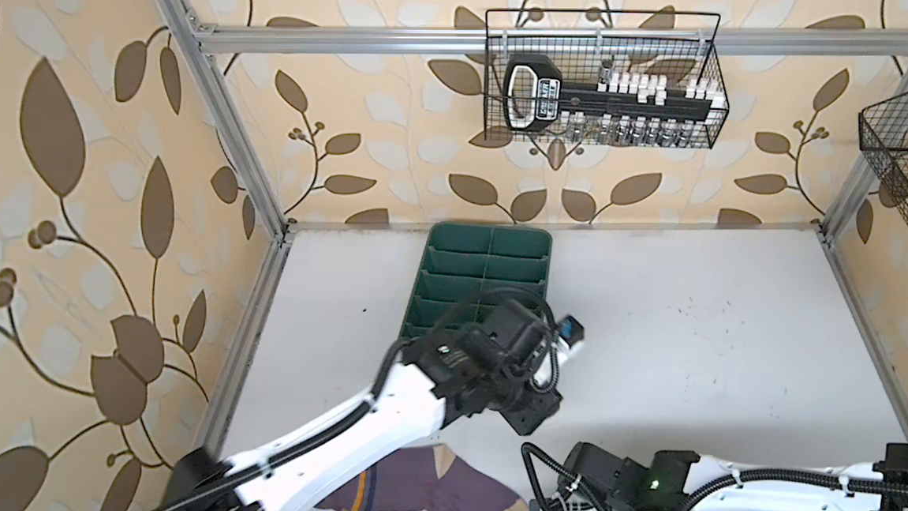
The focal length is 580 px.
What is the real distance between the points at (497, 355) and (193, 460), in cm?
28.1
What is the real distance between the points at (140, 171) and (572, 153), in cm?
71.7
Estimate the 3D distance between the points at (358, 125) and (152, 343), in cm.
50.1
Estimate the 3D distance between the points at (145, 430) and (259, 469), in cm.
54.7
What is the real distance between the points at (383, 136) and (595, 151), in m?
0.41
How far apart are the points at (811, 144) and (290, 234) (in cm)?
106.5
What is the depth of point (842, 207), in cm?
118.9
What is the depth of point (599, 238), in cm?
124.3
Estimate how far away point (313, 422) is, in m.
0.49
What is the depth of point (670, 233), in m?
1.22
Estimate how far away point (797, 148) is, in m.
1.11
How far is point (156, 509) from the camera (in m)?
0.40
